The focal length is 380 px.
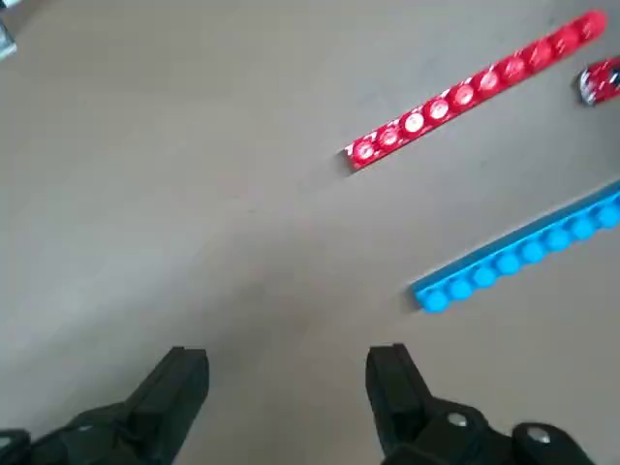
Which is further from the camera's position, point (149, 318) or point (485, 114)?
point (149, 318)

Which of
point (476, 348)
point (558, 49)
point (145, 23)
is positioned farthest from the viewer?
point (476, 348)

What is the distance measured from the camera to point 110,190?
48.6cm

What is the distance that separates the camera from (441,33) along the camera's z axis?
45.3cm

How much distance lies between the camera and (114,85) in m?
0.468

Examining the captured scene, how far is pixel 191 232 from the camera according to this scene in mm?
491

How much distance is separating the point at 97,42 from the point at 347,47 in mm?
311

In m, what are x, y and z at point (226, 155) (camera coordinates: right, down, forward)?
(-0.111, -0.103, 0.477)

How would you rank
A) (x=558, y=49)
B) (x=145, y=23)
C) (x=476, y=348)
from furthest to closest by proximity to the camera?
1. (x=476, y=348)
2. (x=145, y=23)
3. (x=558, y=49)

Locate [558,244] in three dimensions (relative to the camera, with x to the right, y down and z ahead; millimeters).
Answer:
(293, 10, 444)

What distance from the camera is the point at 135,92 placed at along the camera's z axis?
1.539ft

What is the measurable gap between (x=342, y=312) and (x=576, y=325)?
31.6 centimetres

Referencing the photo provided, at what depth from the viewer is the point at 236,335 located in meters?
0.509

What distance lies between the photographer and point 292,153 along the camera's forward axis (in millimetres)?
476

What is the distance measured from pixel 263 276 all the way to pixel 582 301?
425mm

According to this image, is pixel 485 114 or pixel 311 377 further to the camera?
pixel 311 377

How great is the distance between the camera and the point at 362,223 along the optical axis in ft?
1.593

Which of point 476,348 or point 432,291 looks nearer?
point 432,291

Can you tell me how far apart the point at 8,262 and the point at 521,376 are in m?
0.714

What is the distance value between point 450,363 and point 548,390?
142mm

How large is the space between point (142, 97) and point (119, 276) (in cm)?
23.6

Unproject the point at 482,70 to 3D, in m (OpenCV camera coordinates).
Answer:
(0.209, -0.205, 0.458)

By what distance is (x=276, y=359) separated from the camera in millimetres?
513
